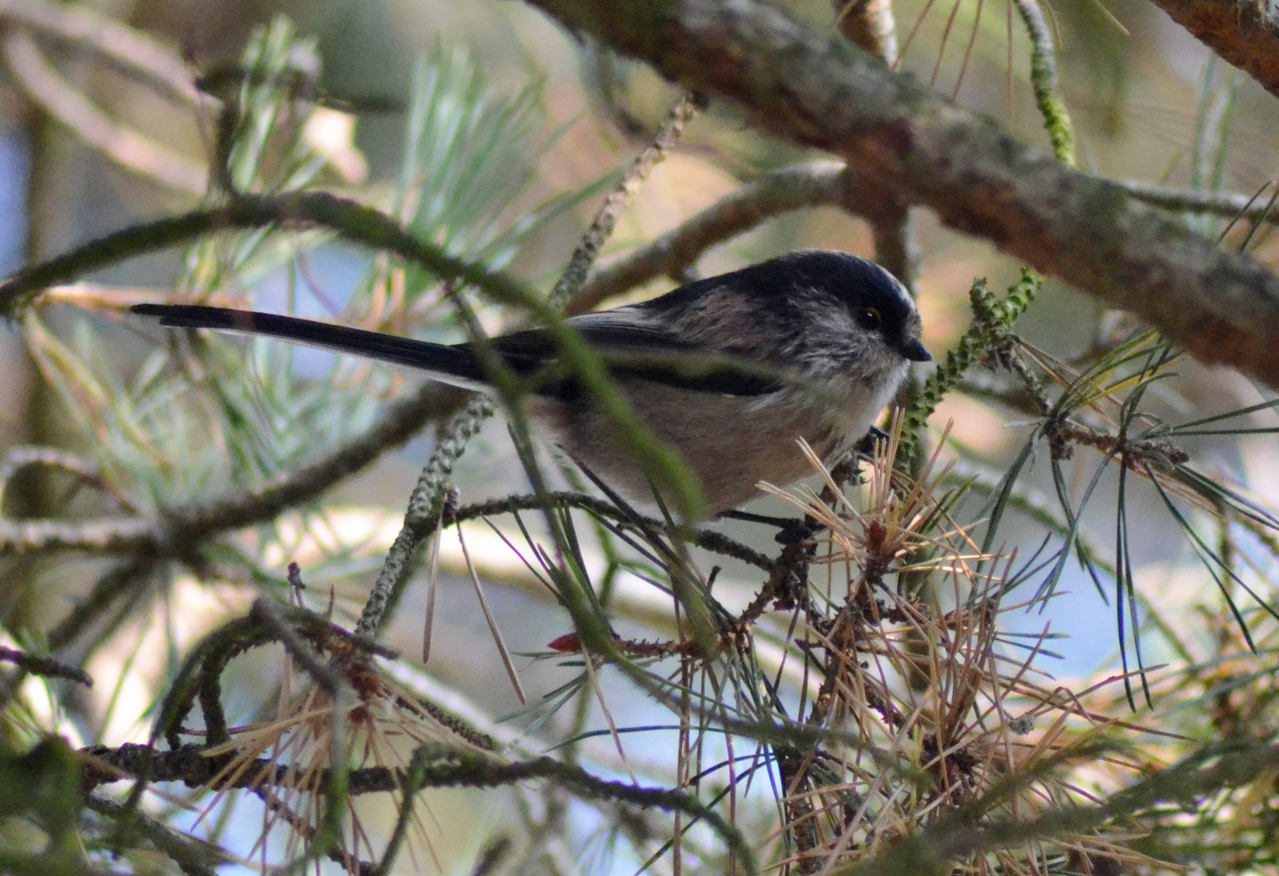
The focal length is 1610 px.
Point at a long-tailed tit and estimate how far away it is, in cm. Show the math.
Pixel: (702, 403)
Endpoints: (139, 307), (926, 358)
Span in pixels = √((926 − 139)² + (358 − 307)²) = 789 px
Actual span ≈ 13.8 cm
Distance = focal length × actual span ÷ span in pixels = 1610 × 13.8 ÷ 789 = 28.2 cm
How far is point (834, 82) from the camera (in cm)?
15.4
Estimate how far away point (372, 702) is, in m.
0.184
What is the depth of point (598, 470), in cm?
28.9
